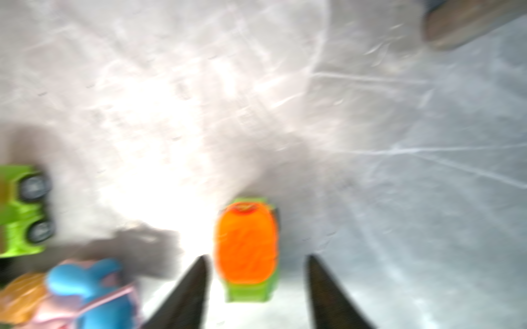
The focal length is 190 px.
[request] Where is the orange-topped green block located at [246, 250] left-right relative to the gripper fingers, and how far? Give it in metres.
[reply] Taken left-right from the claw, the orange-topped green block located at [246, 250] is located 0.003 m to the left.
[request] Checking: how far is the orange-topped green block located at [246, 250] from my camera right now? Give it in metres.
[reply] From where the picture was taken, the orange-topped green block located at [246, 250] is about 0.076 m away.
